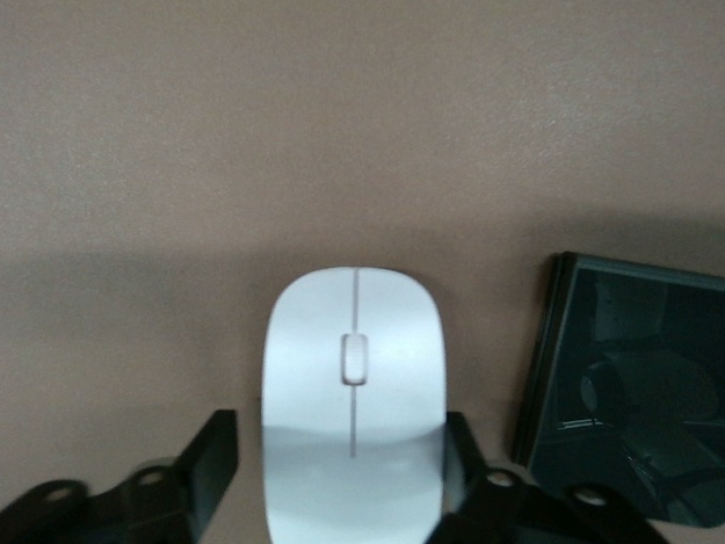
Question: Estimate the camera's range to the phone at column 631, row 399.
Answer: The depth at the phone at column 631, row 399 is 15.1 cm.

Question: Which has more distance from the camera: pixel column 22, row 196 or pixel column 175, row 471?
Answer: Between pixel column 175, row 471 and pixel column 22, row 196, the one lying at greater depth is pixel column 22, row 196.

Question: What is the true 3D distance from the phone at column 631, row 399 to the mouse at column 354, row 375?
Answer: The mouse at column 354, row 375 lies at a distance from the phone at column 631, row 399 of about 9.7 cm.

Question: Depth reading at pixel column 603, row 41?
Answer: Relative to the camera, pixel column 603, row 41 sits at a depth of 14.2 cm.

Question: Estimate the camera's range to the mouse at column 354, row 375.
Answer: The camera sees the mouse at column 354, row 375 at a depth of 13.4 cm.

